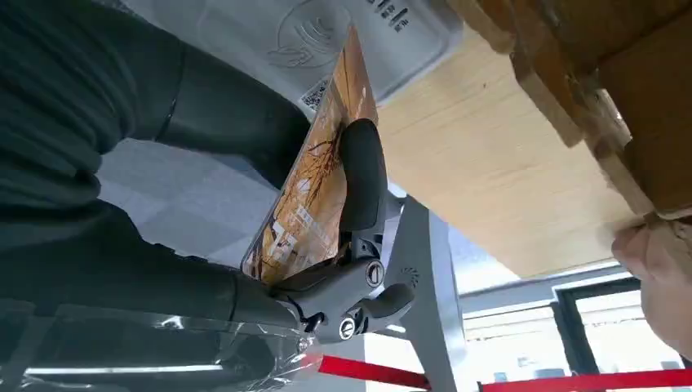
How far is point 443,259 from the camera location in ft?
4.16

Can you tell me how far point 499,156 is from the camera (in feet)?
0.83

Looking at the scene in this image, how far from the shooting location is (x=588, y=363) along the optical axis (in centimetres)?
252.1

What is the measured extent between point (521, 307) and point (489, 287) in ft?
1.08

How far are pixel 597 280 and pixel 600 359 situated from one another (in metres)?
0.57

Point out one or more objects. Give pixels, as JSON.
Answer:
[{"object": "orange patterned card", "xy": [314, 192]}]

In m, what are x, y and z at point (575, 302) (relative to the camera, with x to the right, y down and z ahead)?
(1.801, 0.813, 2.748)

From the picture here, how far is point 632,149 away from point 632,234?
37.0 cm

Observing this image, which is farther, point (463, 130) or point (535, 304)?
point (535, 304)

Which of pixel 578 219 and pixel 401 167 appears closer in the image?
pixel 401 167

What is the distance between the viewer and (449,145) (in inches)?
9.61

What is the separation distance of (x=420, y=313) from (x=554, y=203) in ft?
2.87

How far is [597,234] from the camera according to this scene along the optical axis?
0.38m

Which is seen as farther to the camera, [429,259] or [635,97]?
[429,259]

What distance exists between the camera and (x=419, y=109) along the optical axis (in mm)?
215

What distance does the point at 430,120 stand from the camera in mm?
223

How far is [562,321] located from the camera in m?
2.69

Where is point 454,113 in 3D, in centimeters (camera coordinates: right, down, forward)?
(6.7, -5.3, 21.7)
